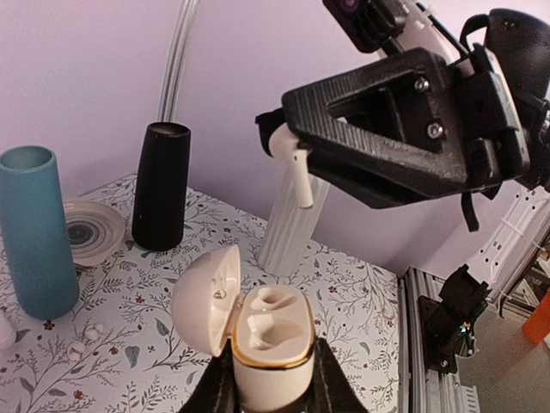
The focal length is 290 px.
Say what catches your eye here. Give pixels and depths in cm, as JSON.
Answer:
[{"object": "white ribbed column", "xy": [294, 219], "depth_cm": 47.2}, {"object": "tall black cylinder", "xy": [161, 185], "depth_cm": 43.3}, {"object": "open white charging case", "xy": [271, 340], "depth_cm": 7.3}]

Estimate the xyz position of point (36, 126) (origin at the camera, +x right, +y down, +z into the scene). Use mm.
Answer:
(-414, -133, 388)

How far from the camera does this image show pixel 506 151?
0.095 meters

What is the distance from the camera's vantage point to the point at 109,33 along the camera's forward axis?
1.487ft

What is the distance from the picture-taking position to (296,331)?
0.073 m

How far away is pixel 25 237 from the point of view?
9.16 inches

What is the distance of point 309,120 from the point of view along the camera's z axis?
0.305 ft

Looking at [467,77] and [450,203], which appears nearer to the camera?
[467,77]

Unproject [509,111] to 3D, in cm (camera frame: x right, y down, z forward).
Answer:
(10.1, -3.9, 9.2)

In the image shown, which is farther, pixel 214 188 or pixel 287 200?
pixel 214 188

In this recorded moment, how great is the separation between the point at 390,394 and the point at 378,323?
0.480ft

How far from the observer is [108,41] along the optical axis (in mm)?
461

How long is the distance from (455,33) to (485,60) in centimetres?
53.8

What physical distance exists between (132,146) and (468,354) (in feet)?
2.908

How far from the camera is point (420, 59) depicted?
4.12 inches

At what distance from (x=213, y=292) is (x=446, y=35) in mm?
172

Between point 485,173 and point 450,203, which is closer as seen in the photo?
point 485,173

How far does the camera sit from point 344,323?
455mm
